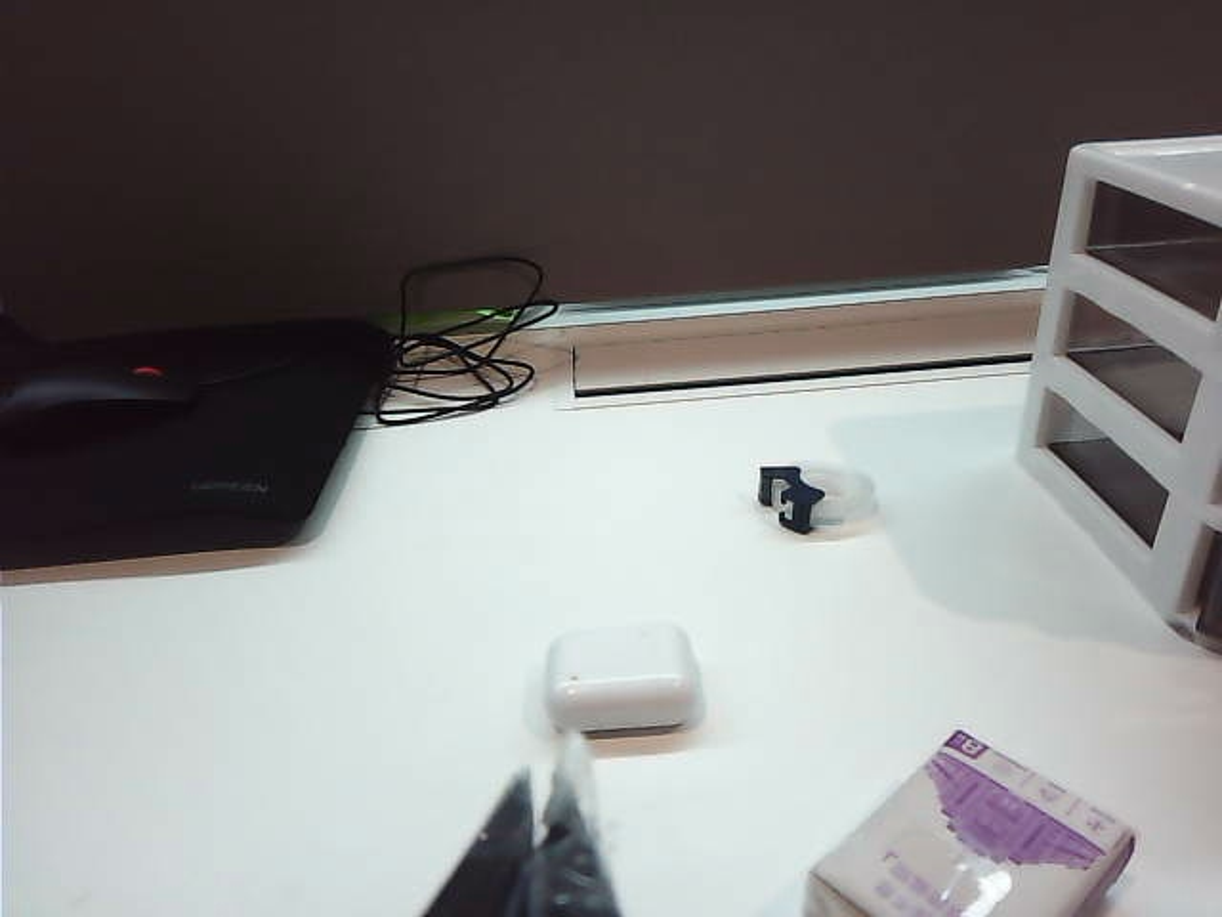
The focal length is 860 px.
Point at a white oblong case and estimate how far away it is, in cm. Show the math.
Pixel: (623, 679)
Endpoints: (545, 688), (699, 674)
Size in pixels = √((699 - 545)² + (688 - 674)²) = 155 px
Real size ≈ 5.5 cm
Depth = focal length × real size / size in pixels = 860 × 5.5 / 155 = 30.5 cm
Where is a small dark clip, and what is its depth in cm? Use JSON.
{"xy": [810, 497], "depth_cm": 41.4}
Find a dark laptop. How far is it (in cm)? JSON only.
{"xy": [170, 449], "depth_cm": 47.4}
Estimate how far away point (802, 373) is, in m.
0.578
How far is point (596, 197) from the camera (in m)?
0.626
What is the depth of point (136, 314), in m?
0.655
